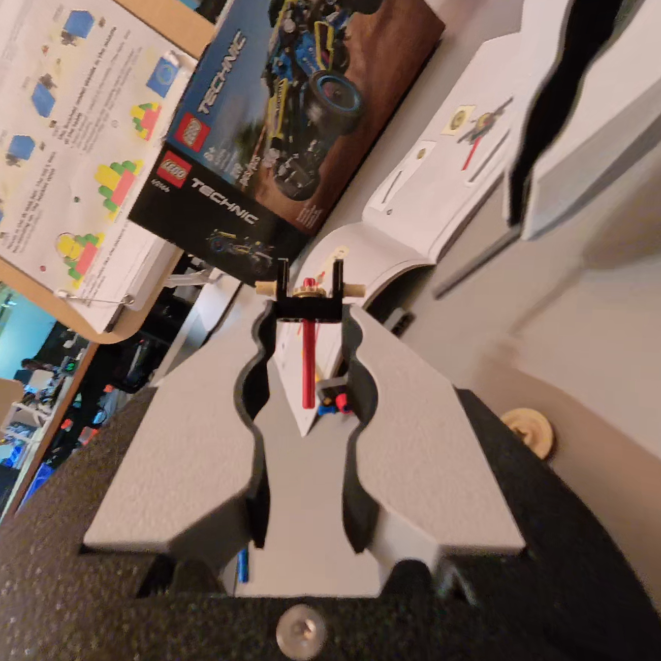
Prompt: What depth would a depth sensor at the camera report for the red axle located at (309, 360)?
Response: Approximately 0.14 m.

Prompt: closer to camera: point (592, 416) or point (26, 2)?
Response: Point (592, 416) sits closer.

Prompt: Check if point (432, 183) is closer to camera than point (69, 208). Answer yes or no.
Response: yes

Prompt: How far from the camera would you say the tan gear located at (310, 289) is?
Response: The tan gear located at (310, 289) sits about 0.15 m away.

Prompt: Which is farther from the spot the photo was taken from, the dark lego set box located at (293, 102) or point (618, 163)?
Response: The dark lego set box located at (293, 102) is further.

Prompt: Quick one: depth of point (41, 411)?
Response: It's roughly 1.90 m from the lens.

